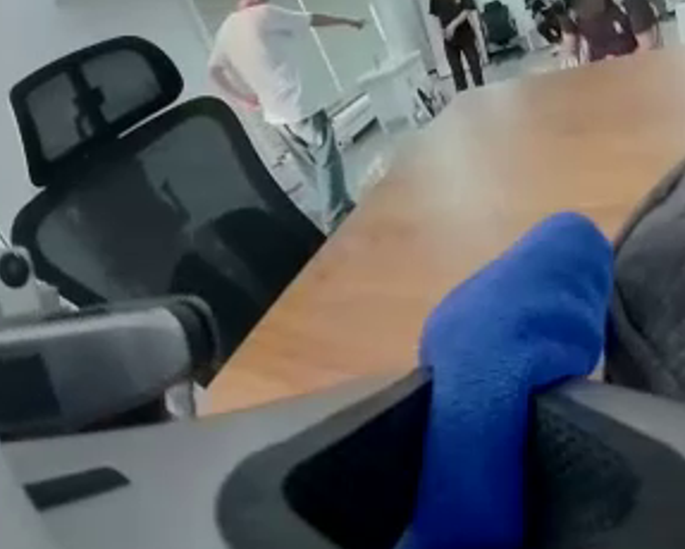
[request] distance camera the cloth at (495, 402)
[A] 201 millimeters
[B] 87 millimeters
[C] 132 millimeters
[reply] B
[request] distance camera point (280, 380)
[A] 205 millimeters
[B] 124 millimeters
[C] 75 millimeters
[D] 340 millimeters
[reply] D
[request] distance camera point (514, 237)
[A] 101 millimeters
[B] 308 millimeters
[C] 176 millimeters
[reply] B
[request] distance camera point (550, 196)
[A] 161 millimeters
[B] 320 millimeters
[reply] B
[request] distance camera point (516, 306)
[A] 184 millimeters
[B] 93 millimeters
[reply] B
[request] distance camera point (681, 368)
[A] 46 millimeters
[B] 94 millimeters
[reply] B
